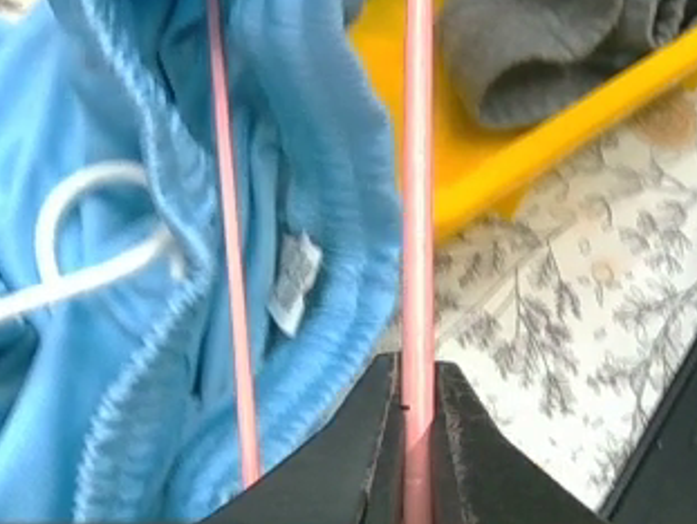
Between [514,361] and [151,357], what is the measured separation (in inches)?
5.67

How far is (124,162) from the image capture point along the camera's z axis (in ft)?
0.954

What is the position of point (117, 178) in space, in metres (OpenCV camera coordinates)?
(-0.074, -0.027, 0.291)

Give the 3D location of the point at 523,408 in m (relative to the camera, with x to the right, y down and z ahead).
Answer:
(0.065, 0.054, 0.322)

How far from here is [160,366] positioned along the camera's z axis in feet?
0.822

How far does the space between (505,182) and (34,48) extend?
0.588 ft

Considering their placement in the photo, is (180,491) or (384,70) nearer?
(180,491)

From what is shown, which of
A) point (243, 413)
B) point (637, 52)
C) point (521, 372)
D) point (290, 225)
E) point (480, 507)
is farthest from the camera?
point (637, 52)

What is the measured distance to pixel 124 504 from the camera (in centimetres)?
24.2

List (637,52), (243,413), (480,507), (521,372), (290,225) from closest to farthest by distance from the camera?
(480,507) < (243,413) < (290,225) < (521,372) < (637,52)

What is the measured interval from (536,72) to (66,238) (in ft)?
0.651

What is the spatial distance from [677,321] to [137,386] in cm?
21.8

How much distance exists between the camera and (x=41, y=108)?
1.017 feet

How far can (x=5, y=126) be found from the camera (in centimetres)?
31.2

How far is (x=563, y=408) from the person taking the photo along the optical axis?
32.4cm

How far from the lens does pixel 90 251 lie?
0.938 ft

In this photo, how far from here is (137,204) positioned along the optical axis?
0.294 meters

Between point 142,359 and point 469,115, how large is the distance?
0.632ft

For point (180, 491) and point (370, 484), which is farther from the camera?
point (180, 491)

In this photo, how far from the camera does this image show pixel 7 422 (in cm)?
24.9

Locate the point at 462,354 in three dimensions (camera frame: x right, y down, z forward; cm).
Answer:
(4.3, 3.5, 32.9)

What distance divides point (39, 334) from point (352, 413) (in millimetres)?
175
